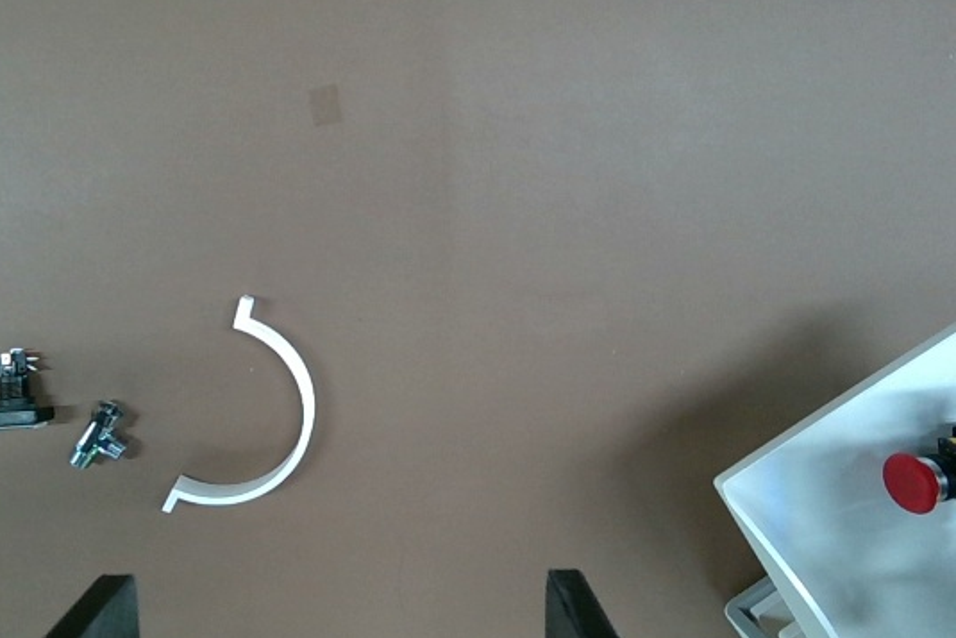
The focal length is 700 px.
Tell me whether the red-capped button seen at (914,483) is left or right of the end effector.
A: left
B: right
B
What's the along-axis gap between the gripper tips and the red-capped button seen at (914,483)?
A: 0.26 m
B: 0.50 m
A
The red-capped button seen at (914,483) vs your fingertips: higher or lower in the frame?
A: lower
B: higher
B
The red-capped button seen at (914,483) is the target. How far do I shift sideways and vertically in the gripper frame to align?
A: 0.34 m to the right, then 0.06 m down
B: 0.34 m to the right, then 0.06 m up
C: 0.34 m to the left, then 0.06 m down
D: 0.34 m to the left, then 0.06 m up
A
